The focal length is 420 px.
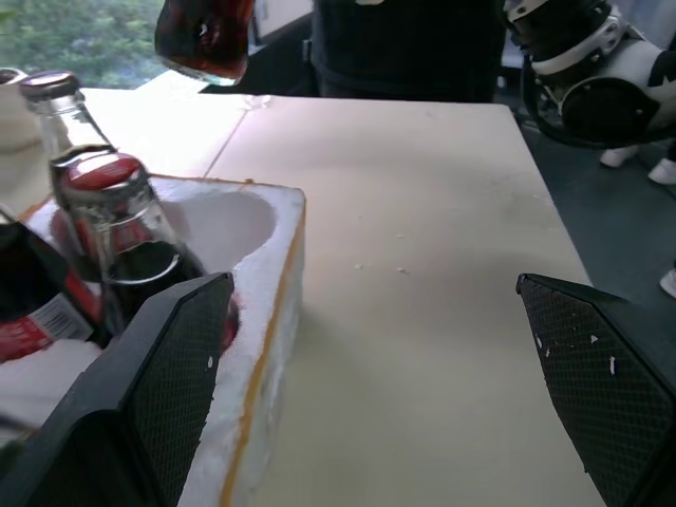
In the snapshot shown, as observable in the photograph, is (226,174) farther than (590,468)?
Yes

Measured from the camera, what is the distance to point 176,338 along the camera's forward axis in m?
0.071

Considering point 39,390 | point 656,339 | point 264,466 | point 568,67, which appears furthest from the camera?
point 568,67

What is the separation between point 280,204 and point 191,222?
60 mm

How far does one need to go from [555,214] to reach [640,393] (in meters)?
0.404

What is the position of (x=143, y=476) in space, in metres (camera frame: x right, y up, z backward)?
(-0.029, -0.032, -0.060)

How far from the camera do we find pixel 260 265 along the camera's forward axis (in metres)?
0.218

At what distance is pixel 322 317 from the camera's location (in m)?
0.313

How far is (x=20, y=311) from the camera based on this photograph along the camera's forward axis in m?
0.180

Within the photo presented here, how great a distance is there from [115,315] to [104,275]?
0.017m

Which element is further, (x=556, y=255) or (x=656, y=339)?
(x=556, y=255)

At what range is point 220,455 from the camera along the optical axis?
15.0cm

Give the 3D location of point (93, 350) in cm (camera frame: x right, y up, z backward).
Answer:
(-11.4, -4.4, -19.2)

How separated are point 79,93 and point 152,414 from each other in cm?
22.3

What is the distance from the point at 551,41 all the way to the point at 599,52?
33 mm

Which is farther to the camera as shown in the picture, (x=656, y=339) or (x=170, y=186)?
(x=170, y=186)

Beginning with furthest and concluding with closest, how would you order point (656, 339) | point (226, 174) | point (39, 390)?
point (226, 174)
point (39, 390)
point (656, 339)

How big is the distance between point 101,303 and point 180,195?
0.117 meters

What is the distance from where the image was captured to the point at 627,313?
71 mm

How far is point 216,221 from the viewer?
10.49 inches

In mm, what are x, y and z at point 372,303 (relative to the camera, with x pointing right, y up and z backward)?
(25, -37, -325)

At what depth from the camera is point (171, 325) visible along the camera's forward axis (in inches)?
2.73

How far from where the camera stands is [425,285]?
341 millimetres
